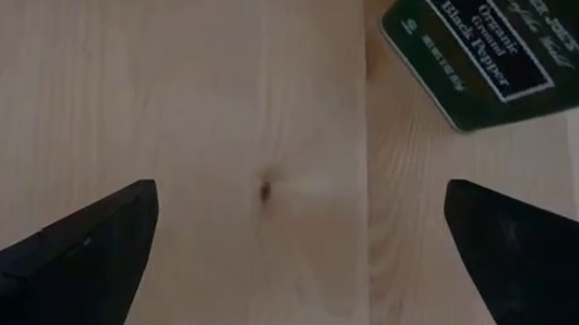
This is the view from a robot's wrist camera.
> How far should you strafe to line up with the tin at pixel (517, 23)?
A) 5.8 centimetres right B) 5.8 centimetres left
A)
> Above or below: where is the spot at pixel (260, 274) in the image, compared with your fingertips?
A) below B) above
A)
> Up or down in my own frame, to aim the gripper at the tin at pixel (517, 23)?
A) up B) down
A)
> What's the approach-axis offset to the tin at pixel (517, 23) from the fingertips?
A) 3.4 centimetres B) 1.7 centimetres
B)
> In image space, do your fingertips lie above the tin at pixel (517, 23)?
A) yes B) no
B)
